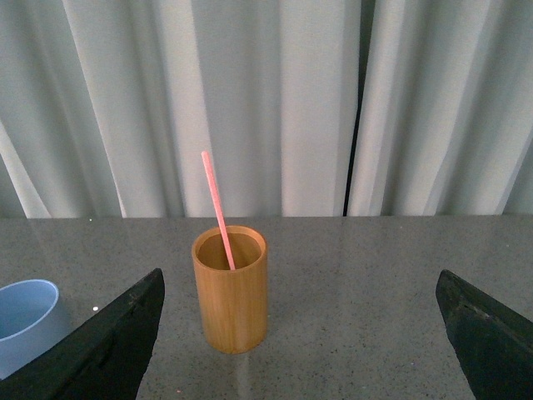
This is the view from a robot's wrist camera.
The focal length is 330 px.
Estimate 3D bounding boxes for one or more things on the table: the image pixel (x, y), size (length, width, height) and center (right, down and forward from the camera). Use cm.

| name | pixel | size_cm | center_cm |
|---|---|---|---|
| orange wooden cup | [233, 304] | [7.8, 7.7, 12.8] | [-3.8, 10.8, 38.6] |

